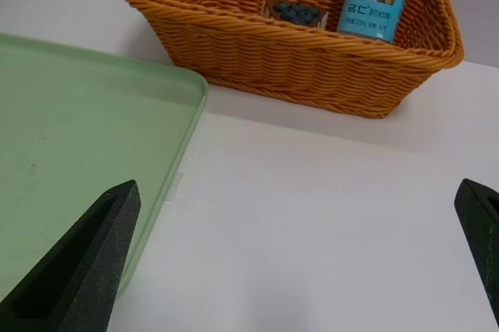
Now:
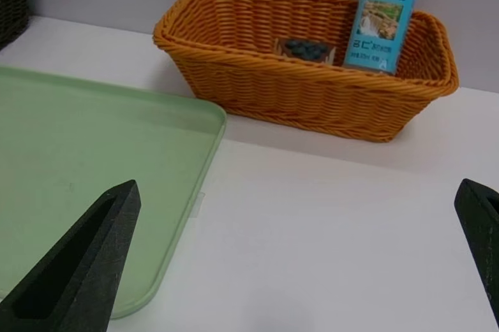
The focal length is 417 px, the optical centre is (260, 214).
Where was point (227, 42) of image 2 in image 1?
[209, 3]
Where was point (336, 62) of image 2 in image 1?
[329, 28]
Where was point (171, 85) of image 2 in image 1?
[146, 50]
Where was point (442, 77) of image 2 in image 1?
[446, 47]
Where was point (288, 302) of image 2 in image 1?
[275, 297]
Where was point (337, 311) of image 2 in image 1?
[329, 308]
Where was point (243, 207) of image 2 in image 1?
[226, 189]
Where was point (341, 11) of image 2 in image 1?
out of view
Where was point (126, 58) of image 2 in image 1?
[96, 19]
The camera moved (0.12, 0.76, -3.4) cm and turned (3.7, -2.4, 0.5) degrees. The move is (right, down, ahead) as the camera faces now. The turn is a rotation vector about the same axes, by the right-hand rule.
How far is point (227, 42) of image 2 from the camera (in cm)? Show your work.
In image 1: (209, 3)
Lens distortion: small
Corrected for the turn = (209, 3) rotated by (-3.7, 2.4, -0.5) degrees = (226, 37)
Parallax in y = 37 − 42 = -5 px, too small to triangulate
Depth by eye ≈ 53.3 cm
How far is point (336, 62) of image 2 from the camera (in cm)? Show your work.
In image 1: (329, 28)
Lens distortion: small
Corrected for the turn = (329, 28) rotated by (-3.7, 2.4, -0.5) degrees = (344, 58)
Parallax in x = 344 − 336 = 8 px, too small to triangulate
Depth by eye ≈ 52.3 cm
